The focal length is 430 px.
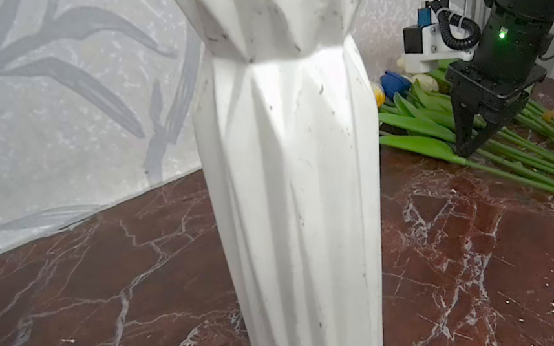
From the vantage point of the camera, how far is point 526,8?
0.360 m

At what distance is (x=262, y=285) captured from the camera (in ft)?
0.649

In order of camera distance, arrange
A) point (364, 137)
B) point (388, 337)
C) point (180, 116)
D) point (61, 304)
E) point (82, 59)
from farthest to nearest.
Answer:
point (180, 116) → point (82, 59) → point (61, 304) → point (388, 337) → point (364, 137)

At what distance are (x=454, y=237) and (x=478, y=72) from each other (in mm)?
153

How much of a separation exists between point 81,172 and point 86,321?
0.203m

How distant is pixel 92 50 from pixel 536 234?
47.9cm

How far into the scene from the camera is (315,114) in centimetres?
16.2

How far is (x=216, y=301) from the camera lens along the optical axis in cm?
37.0

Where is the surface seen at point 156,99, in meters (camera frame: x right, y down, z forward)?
(-0.135, -0.077, 0.553)

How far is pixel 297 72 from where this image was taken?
158mm

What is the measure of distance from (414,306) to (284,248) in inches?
7.61

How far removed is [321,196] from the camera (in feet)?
0.573

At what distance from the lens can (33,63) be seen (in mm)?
481

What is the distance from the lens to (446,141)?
0.505 meters

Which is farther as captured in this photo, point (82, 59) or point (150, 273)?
point (82, 59)

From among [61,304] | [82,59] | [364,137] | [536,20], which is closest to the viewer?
[364,137]

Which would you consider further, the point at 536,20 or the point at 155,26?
the point at 155,26

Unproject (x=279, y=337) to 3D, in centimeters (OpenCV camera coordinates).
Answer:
(0.2, 7.8, 21.4)

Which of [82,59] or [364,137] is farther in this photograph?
[82,59]

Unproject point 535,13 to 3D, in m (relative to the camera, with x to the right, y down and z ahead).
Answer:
(0.224, -0.128, 0.358)

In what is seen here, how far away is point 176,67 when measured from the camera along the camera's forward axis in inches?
21.81

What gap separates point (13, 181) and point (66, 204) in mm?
54

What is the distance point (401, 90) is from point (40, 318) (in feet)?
1.513
